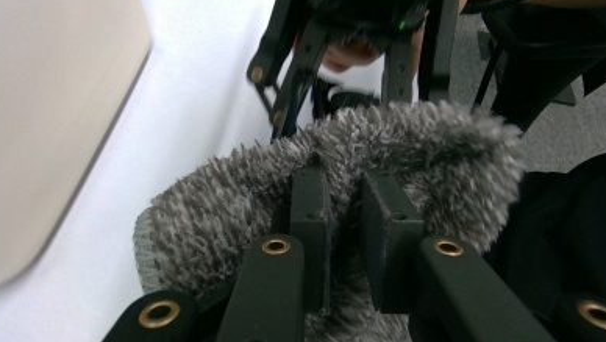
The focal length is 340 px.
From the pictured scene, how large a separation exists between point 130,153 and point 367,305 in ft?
0.768

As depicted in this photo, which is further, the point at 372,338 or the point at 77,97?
the point at 77,97

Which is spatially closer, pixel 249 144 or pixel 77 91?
pixel 77 91

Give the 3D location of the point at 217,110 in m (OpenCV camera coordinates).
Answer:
(-0.073, -0.052, 0.292)

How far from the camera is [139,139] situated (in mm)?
273

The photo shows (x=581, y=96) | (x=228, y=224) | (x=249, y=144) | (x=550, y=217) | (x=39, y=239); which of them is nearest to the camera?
(x=228, y=224)

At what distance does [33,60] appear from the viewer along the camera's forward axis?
18.5 centimetres

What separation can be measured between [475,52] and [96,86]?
145.2cm

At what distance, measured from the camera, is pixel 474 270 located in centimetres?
6.2

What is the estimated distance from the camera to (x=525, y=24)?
1.111 feet

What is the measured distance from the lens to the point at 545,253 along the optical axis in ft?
1.040

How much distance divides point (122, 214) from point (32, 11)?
0.132 m

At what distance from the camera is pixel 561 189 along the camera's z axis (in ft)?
1.182

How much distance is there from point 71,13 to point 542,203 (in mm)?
439

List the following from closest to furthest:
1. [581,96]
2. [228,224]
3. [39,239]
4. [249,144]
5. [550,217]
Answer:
[228,224], [39,239], [249,144], [550,217], [581,96]

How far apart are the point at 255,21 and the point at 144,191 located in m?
0.204

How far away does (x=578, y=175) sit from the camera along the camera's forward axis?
0.371m

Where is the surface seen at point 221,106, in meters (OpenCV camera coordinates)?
(-0.070, -0.055, 0.294)

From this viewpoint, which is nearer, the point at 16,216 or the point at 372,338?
the point at 372,338

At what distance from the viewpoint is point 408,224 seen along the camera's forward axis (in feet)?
0.245

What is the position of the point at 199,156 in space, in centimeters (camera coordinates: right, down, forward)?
(-8.2, -1.1, 27.0)

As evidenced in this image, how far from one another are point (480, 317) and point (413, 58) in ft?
0.399

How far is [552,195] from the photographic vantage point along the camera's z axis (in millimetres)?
357
